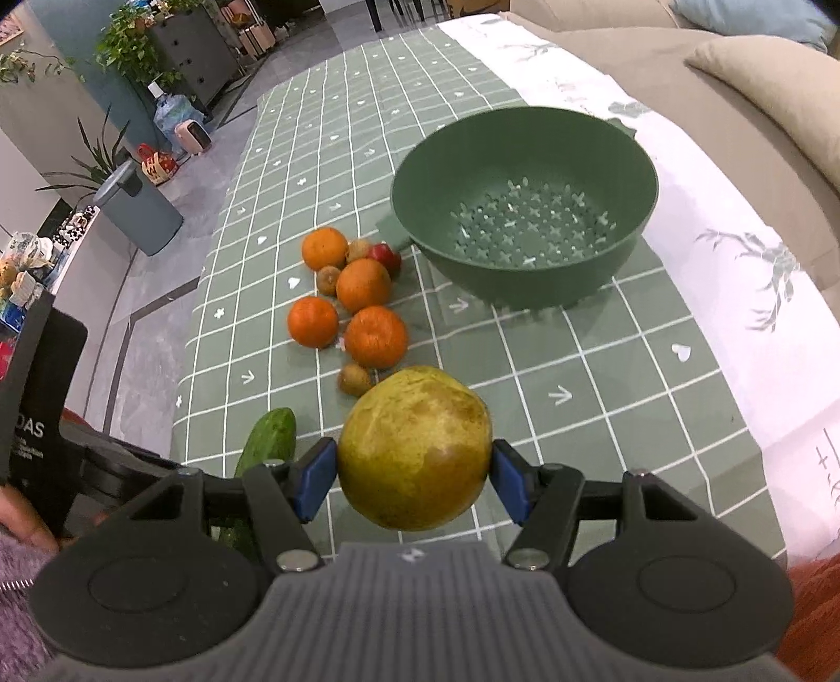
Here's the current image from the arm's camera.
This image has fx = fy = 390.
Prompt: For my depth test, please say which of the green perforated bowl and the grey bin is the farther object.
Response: The grey bin

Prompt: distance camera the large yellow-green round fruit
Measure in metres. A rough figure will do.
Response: ~0.11 m

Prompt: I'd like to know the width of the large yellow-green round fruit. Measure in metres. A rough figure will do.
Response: ~0.05 m

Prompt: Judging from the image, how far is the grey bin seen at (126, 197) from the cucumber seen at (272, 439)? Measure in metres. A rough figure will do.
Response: ~1.54 m

